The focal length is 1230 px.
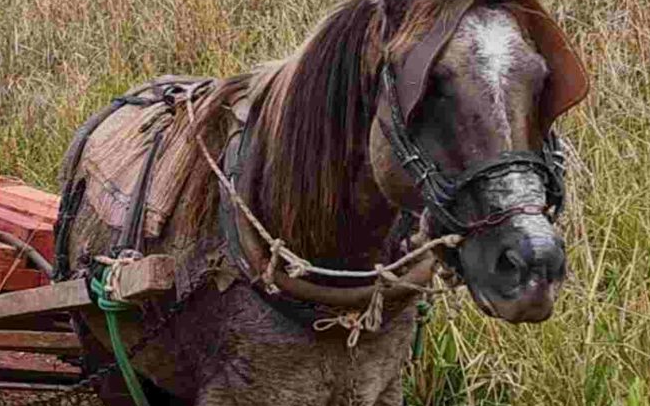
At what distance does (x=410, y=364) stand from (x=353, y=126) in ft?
6.99

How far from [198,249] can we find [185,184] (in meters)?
0.17

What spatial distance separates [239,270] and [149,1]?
5.91 m

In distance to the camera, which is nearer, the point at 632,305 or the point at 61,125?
the point at 632,305

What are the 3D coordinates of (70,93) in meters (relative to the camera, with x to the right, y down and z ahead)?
(-1.54, -0.66, 7.43)

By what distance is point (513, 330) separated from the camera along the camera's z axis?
437 cm

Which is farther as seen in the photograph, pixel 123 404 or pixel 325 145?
pixel 123 404

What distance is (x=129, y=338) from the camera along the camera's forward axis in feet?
10.2

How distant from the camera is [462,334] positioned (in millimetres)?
4481

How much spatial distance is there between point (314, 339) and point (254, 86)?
0.64 metres

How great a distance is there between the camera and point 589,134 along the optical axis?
5222 millimetres

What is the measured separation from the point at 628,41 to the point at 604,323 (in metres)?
1.90

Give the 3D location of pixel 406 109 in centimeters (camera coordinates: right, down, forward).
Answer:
(14, -16, 217)

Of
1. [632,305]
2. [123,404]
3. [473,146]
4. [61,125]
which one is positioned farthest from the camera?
[61,125]

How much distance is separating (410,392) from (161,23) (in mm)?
4053

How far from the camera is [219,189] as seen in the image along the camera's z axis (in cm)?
277

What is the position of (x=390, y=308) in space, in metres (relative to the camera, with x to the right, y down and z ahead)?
(0.14, 0.22, 2.62)

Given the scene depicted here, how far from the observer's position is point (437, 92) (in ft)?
7.11

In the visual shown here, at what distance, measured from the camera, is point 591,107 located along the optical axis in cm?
530

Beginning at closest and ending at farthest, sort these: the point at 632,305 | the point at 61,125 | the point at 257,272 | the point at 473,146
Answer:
the point at 473,146 → the point at 257,272 → the point at 632,305 → the point at 61,125

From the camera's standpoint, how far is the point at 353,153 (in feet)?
8.01

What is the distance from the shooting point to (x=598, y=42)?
5.70 meters

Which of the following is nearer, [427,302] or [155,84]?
[427,302]
